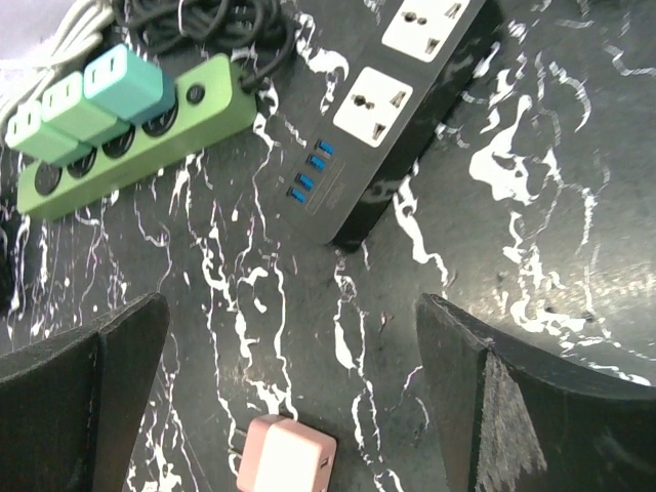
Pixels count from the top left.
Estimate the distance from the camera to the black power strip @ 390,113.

23.2 cm

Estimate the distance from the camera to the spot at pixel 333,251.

27.3 cm

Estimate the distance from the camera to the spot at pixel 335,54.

30.0 cm

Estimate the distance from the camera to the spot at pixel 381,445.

23.8 cm

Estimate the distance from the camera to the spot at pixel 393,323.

24.8 cm

